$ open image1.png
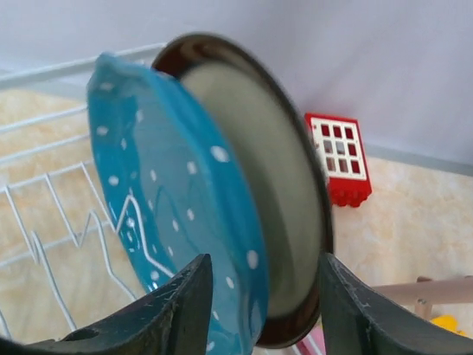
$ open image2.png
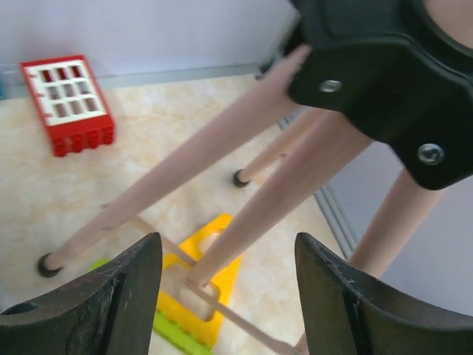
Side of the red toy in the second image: left.
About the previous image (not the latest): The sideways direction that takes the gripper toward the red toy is right.
